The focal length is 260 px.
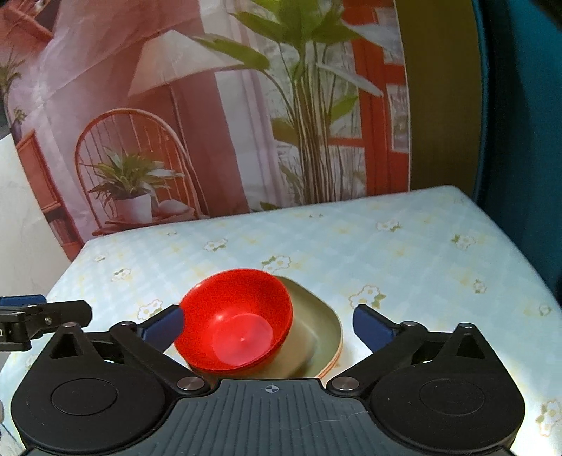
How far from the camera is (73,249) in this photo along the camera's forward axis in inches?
33.11

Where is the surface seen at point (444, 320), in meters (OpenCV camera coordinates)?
(0.201, 0.087, 0.248)

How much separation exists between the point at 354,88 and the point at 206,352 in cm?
51.6

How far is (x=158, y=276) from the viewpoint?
17.06 inches

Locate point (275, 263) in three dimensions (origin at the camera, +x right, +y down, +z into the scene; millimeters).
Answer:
(7, 29, 403)

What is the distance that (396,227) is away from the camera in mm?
414

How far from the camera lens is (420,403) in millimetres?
44

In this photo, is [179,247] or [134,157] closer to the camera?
[179,247]

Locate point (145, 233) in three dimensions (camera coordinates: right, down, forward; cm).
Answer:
(-30.6, -2.9, 58.9)

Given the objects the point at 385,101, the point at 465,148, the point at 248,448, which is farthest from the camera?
the point at 465,148

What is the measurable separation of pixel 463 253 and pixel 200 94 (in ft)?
1.90

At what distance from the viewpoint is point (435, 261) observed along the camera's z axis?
0.33 m

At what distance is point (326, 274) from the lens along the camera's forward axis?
360 millimetres

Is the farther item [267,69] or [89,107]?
[89,107]

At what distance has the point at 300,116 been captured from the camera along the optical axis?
1.615 ft

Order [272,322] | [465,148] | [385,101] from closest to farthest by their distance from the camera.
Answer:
[272,322]
[385,101]
[465,148]

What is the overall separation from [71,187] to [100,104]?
32.6 cm

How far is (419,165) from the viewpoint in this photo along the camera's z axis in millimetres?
507

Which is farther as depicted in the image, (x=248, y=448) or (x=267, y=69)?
(x=267, y=69)

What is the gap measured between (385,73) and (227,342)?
21.26 inches

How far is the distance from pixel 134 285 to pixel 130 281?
0.03 m

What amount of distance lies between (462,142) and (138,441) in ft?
2.41

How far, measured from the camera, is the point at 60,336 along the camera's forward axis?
0.07 metres
